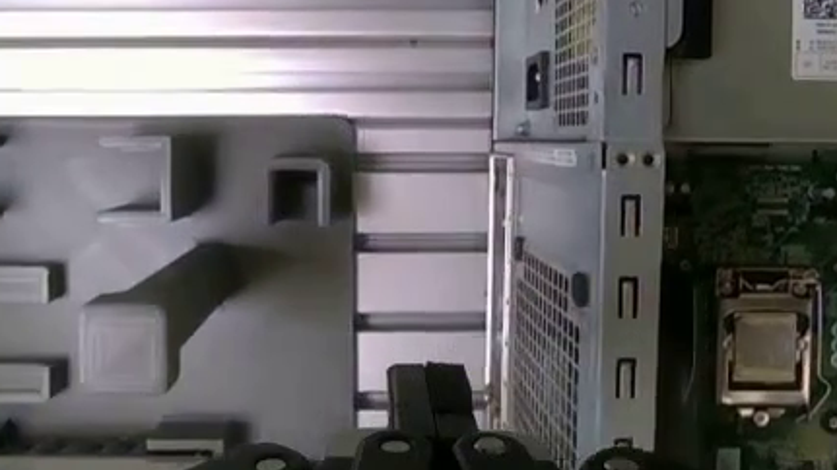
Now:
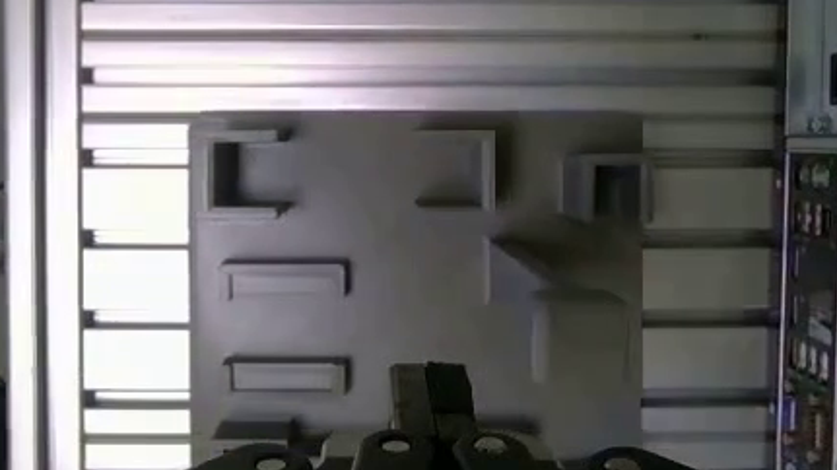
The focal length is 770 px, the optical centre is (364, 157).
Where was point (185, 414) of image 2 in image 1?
out of view
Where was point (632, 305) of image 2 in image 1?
[341, 309]
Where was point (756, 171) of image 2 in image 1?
[475, 176]
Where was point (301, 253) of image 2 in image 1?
[15, 256]
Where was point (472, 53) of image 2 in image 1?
[187, 58]
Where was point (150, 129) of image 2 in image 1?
out of view
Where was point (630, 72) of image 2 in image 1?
[344, 77]
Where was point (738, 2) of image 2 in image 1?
[458, 7]
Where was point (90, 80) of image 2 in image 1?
out of view
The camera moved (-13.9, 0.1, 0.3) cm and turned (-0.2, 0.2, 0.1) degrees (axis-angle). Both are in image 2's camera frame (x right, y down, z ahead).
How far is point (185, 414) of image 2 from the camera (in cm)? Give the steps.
Match in image 1: out of view, so can't triangulate
Depth ≈ 37.3 cm
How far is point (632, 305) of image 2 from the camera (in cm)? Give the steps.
Match in image 1: (341, 309)
Lens distortion: small
With the camera's turn undone = (341, 309) rotated by (0.2, -0.2, -0.1) degrees = (339, 306)
Parallax in x = 339 − 632 = -293 px
Pixels from centre = 339 − 364 = -25 px
Depth = (focal length × move right − pixels from centre × move ahead) / parallax = (770 × (-13.9) − (-25) × 0.3) / (-293) = (-10703 − (-7.5)) / (-293) = -10695.5 / (-293) = 36.5 cm
